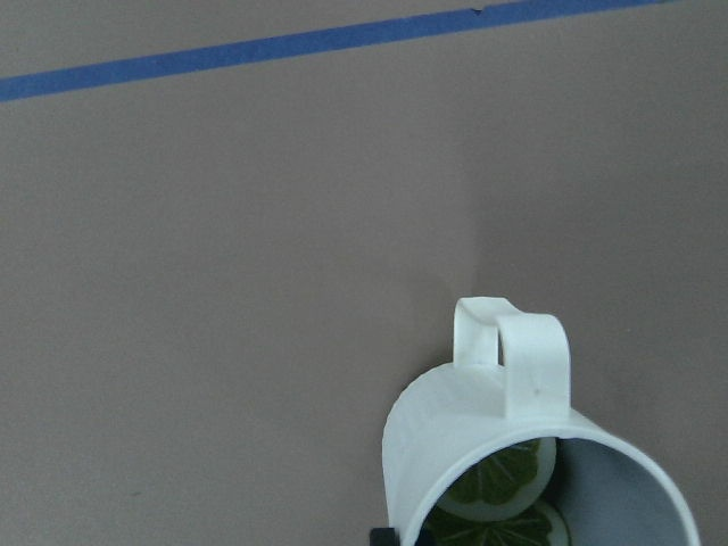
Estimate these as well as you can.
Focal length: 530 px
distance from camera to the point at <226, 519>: 235 mm
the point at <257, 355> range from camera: 235 mm
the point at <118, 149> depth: 232 mm
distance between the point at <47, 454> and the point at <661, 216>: 296 mm
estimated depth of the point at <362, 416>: 238 mm
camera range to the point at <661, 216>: 245 mm
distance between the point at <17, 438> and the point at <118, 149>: 134 mm
